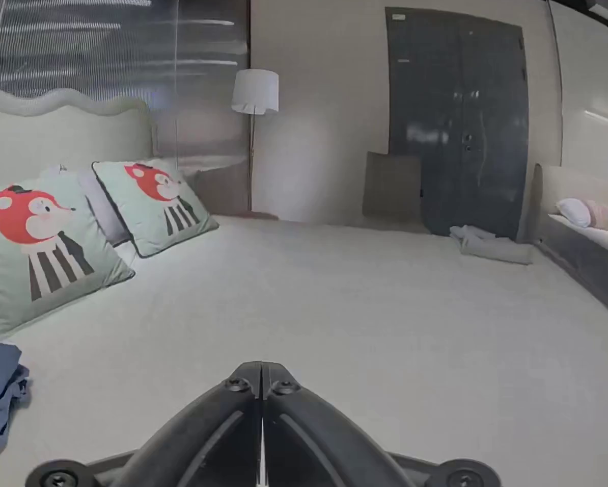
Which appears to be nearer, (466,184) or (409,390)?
(409,390)

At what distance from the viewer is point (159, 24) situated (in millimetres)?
1315

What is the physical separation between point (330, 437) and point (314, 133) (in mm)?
2808

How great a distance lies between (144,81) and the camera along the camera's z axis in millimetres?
1325

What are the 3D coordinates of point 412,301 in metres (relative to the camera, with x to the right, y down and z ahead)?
(0.256, 0.134, 0.648)

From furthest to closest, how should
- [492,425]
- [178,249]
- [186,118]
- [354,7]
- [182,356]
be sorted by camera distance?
[354,7]
[186,118]
[178,249]
[182,356]
[492,425]

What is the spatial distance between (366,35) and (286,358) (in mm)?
2899

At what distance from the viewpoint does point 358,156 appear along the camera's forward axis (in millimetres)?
2639

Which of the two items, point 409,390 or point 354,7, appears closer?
point 409,390

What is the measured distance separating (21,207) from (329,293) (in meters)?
0.80

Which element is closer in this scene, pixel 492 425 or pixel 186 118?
pixel 492 425

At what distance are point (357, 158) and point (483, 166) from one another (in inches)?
49.32

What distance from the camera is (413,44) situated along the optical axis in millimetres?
2208

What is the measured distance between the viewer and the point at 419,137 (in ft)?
8.13

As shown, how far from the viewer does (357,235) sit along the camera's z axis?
1146 millimetres

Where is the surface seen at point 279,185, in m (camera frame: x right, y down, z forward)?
(-0.240, -0.578, 2.840)

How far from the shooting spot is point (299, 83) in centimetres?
253.6

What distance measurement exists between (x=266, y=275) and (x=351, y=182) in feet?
7.00

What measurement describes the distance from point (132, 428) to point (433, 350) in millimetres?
495

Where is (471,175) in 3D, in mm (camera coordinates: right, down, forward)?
(1628, -640, 2467)

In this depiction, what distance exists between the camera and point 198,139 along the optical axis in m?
1.96

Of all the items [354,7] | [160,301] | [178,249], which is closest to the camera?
[160,301]

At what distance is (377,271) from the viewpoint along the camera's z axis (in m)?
0.81
